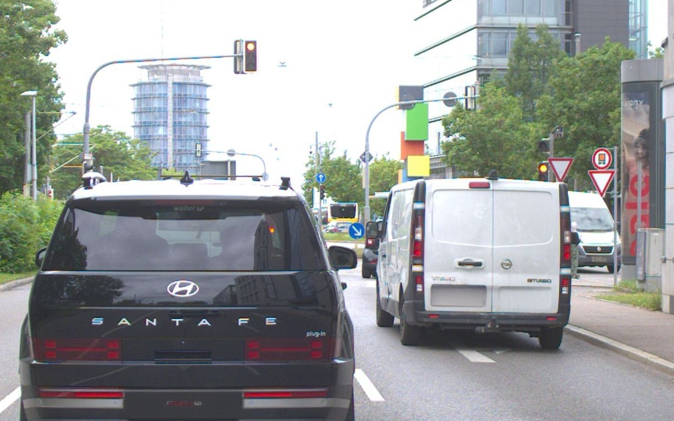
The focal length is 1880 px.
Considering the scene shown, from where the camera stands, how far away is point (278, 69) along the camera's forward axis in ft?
177

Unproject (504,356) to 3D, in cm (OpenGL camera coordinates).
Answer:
(184, -159, -2070)

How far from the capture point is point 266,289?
9541 millimetres

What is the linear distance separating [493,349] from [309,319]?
12.1 meters

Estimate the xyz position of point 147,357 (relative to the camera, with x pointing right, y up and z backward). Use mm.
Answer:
(-959, -740, -9501)

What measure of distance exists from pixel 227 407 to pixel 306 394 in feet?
1.35

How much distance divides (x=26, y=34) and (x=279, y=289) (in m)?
64.0

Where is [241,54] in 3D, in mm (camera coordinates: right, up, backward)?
(-2733, 4445, -53972)

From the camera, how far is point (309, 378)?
9519 millimetres

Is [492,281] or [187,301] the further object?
[492,281]

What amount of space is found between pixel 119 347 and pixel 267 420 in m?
0.84

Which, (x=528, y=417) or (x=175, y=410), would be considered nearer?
(x=175, y=410)

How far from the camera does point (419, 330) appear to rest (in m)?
21.7

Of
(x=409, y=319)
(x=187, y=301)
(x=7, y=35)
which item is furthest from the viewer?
(x=7, y=35)

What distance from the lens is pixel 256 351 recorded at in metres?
9.54

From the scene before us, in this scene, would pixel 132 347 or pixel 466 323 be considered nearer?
pixel 132 347

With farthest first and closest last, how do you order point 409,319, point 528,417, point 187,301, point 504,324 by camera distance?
point 409,319
point 504,324
point 528,417
point 187,301

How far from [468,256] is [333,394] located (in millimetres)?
11356

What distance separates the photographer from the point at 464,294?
2060 centimetres

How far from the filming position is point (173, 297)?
361 inches

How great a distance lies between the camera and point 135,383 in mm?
9533

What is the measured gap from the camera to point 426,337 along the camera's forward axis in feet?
69.8

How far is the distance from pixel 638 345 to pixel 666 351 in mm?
939
